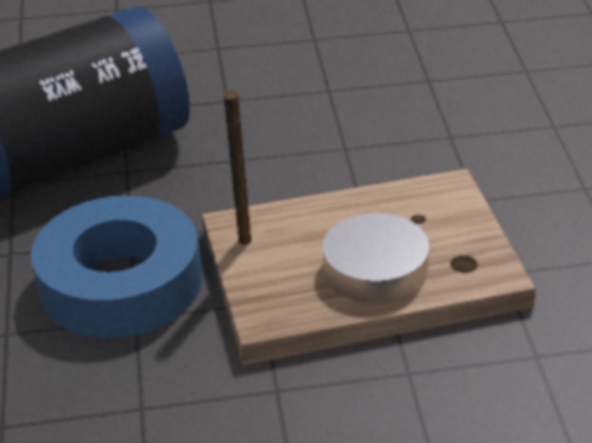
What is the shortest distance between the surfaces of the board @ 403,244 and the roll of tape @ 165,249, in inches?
0.2 inches
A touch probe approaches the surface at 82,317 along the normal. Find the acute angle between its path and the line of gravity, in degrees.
90°
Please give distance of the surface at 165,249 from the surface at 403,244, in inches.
3.6 inches
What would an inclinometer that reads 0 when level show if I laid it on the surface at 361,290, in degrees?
90°
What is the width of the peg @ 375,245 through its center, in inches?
1.6 inches
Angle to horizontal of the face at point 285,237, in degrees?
0°
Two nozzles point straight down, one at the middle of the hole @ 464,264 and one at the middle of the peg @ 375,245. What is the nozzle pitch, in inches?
1.3 inches
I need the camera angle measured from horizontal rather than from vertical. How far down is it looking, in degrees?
38°
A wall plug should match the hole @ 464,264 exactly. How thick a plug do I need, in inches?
0.4 inches
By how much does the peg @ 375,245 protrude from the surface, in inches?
0.5 inches
